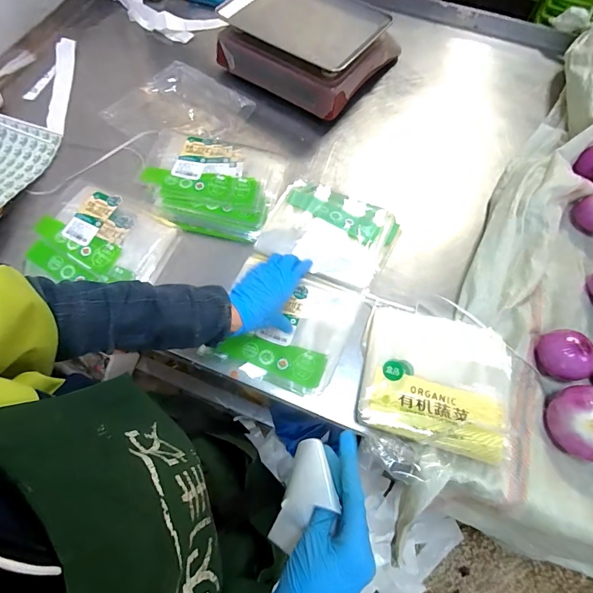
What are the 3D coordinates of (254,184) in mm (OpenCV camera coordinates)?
(-81, -215, 706)

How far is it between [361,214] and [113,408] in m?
0.56

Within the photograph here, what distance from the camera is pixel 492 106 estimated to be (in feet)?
3.12

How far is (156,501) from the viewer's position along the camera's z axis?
0.834 ft

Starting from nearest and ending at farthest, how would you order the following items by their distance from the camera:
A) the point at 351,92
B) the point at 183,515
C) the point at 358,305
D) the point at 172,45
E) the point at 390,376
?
the point at 183,515 → the point at 390,376 → the point at 358,305 → the point at 351,92 → the point at 172,45

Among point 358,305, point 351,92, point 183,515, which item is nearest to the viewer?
point 183,515

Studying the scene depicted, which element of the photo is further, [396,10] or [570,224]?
[396,10]

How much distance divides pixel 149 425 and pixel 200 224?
43.8cm

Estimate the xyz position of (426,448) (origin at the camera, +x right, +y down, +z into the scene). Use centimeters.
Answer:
(18.4, 21.6, 51.9)

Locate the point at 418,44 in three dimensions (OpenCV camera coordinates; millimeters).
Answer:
(334, -692, 1013)

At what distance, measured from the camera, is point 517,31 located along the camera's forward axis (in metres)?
0.99

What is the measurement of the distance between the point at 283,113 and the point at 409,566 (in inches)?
55.47

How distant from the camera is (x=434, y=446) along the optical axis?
515 millimetres

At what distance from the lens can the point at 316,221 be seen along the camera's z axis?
0.69 meters

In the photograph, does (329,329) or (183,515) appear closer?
(183,515)

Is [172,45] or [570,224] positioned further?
[172,45]

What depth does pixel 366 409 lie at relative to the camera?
53.5 centimetres

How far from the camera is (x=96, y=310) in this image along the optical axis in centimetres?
40.0

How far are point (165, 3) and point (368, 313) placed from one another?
108.0 cm

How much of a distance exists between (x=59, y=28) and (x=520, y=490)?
1.39m

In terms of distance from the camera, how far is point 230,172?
2.354 feet

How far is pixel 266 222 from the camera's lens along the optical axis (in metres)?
0.69

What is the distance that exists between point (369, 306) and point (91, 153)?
2.181 feet
